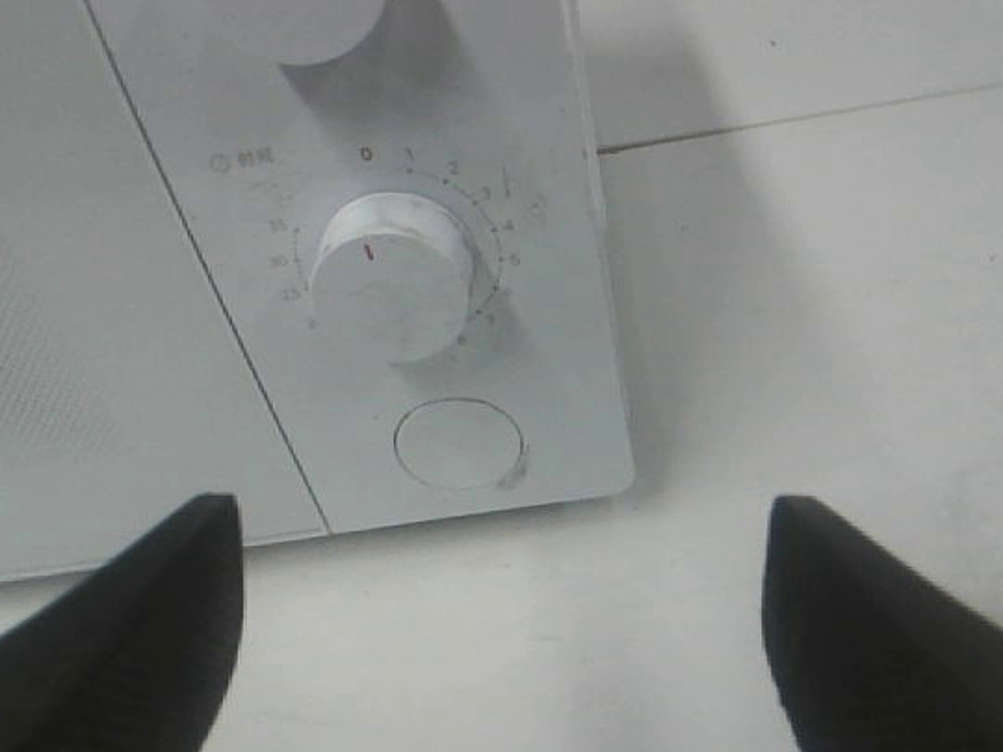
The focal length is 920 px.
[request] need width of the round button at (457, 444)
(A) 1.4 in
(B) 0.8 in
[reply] A
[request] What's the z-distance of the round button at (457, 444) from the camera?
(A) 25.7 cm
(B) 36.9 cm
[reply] A
